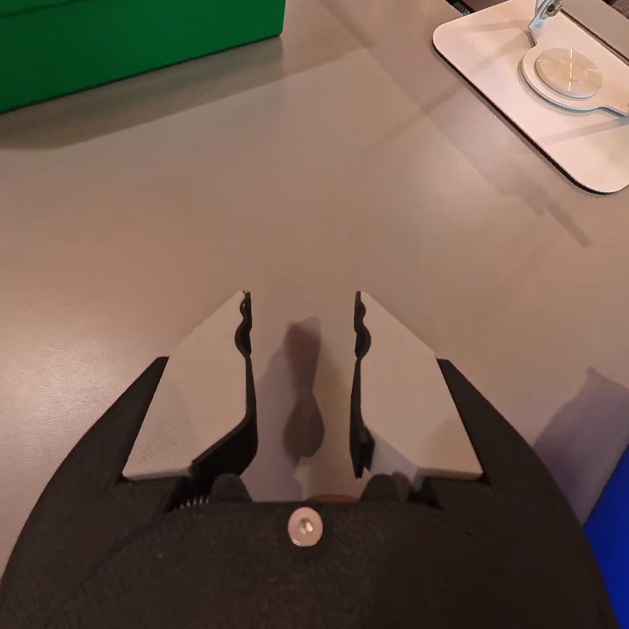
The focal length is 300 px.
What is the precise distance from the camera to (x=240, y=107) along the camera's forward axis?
243mm

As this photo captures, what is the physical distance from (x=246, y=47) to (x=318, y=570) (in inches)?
14.12

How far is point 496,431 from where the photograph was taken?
0.234 feet

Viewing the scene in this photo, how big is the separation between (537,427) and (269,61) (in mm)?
347

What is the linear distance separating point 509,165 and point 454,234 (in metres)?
0.09

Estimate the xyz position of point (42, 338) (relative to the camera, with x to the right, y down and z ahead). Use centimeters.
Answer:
(-15.6, 1.4, 16.4)

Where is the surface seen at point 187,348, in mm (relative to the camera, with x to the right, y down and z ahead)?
(-41, 11, 94)

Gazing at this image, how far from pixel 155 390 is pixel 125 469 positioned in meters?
0.02

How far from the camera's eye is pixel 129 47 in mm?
219

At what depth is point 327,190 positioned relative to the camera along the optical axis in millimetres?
226

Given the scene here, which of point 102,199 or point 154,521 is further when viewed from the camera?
point 102,199

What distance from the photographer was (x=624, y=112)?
0.935 feet

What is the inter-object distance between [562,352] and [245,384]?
0.720 feet

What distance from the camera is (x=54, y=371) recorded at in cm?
15.9

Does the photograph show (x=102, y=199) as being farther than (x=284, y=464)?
Yes

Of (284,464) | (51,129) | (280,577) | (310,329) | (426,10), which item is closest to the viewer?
(280,577)

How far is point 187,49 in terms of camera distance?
24.3cm

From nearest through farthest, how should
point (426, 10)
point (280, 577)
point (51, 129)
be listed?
1. point (280, 577)
2. point (51, 129)
3. point (426, 10)

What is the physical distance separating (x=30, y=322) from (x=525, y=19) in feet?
1.70

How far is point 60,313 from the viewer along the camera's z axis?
17.0 cm

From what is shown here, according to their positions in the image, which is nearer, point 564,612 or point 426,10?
point 564,612

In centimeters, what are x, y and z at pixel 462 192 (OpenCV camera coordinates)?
(11.5, -9.5, 24.1)

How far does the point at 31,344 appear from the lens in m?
0.16
